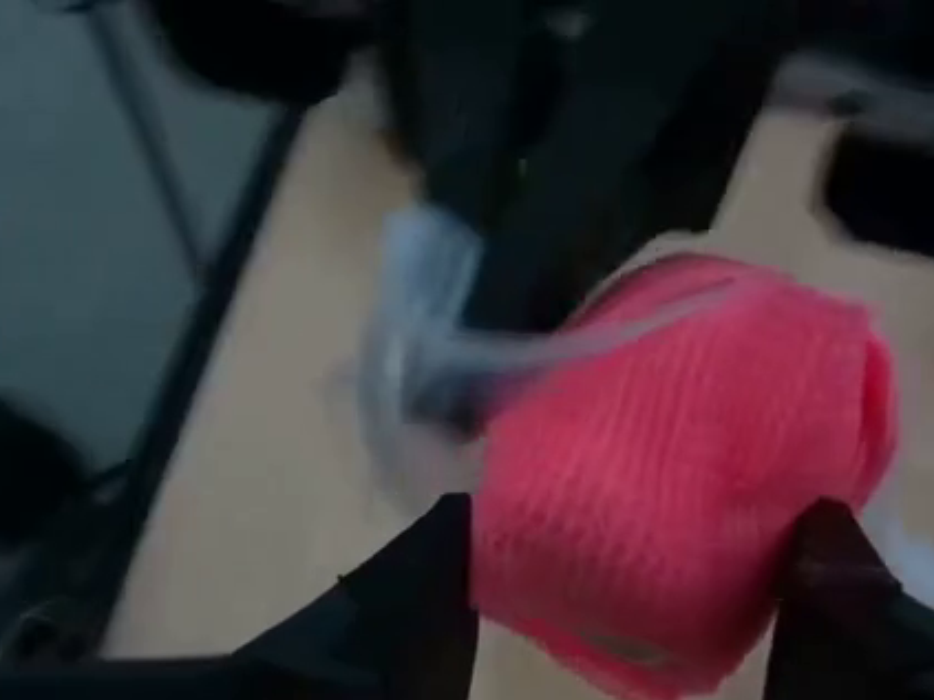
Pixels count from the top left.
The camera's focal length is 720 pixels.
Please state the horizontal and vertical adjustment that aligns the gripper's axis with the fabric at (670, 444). The move is 0.8 centimeters right and 1.9 centimeters up.
